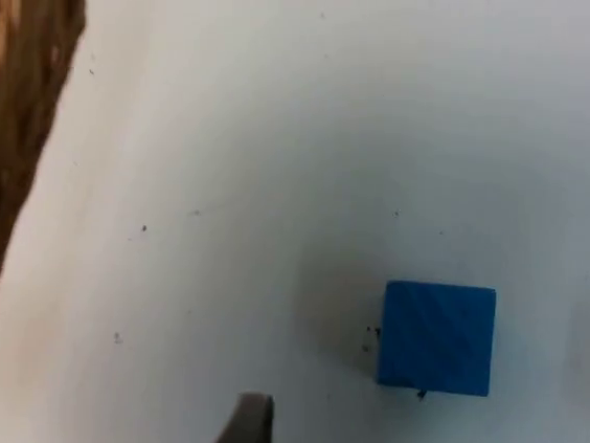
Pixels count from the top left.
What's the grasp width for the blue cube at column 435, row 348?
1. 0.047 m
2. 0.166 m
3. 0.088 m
1
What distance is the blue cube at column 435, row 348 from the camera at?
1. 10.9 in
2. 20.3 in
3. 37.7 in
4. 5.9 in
1
